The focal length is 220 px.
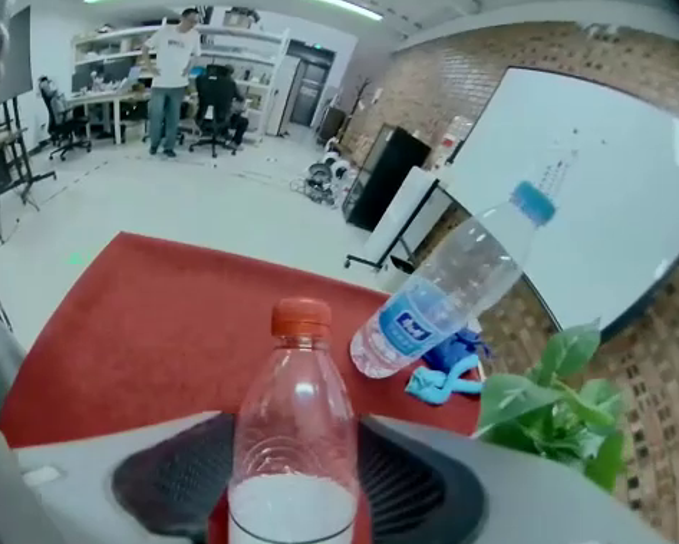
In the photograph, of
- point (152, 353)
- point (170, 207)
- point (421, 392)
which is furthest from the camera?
point (170, 207)

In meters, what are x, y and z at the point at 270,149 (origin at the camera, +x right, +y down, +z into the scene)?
(-1.107, -2.155, 3.470)

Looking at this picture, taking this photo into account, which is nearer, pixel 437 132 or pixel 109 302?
pixel 109 302

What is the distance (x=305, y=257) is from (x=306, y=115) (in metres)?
6.261

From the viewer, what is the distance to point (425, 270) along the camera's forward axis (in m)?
0.182

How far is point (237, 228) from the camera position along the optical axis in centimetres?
166.1

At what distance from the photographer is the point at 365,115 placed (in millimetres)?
3807

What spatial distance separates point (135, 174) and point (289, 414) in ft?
9.272

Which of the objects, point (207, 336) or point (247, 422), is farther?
point (207, 336)

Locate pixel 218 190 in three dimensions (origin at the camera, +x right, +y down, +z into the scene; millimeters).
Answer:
(-1183, -877, 1962)

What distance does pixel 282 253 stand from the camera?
1686 millimetres

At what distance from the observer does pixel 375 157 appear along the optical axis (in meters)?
2.136

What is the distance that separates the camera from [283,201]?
2292 mm

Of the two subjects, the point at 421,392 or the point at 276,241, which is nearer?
the point at 421,392

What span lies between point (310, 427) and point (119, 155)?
3549 millimetres

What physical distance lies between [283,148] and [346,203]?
215.4cm

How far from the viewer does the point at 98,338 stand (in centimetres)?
12.1

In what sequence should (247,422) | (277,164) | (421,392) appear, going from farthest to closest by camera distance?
(277,164), (421,392), (247,422)

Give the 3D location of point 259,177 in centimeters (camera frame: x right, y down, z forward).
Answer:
(-94.5, -120.0, 250.0)

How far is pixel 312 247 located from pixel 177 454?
1899mm

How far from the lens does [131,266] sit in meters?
0.189

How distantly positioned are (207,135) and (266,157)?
3.049 ft

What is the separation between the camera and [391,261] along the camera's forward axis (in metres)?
1.826
